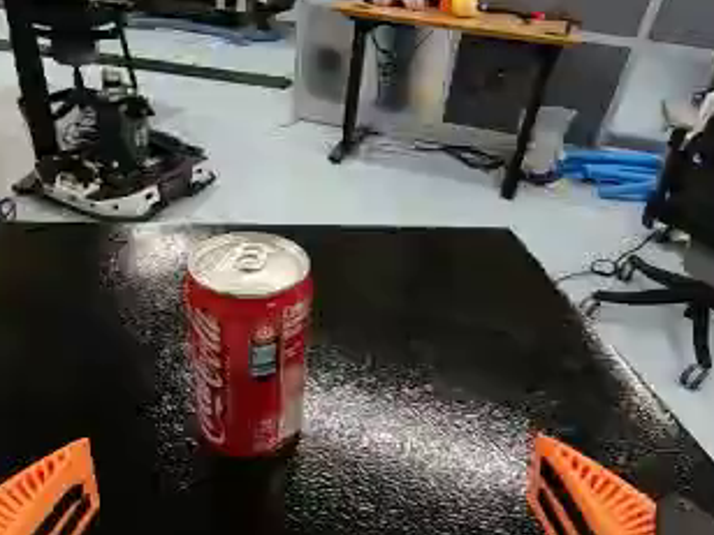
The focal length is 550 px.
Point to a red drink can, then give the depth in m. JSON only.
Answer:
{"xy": [251, 353], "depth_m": 0.242}

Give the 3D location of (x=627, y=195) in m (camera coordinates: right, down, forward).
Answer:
(1.335, -0.343, 2.943)

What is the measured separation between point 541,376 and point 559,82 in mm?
3000

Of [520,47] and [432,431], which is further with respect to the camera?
[520,47]

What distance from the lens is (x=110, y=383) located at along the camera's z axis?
12.22 inches

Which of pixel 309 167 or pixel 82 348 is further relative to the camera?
pixel 309 167

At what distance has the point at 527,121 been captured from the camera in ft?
9.135

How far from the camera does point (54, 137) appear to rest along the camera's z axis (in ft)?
7.429

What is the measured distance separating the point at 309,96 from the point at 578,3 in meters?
1.415

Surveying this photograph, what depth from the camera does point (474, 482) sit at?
0.286 meters

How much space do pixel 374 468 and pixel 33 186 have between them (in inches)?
93.73

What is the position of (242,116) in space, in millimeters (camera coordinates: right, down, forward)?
(-689, -891, 3395)

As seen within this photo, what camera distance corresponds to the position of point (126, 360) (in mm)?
328

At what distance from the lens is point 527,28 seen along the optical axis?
8.370 ft

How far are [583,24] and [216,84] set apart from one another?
2.277m

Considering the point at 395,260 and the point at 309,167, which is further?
the point at 309,167

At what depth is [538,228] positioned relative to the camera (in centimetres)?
255.1

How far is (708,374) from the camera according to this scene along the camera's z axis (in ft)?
5.553
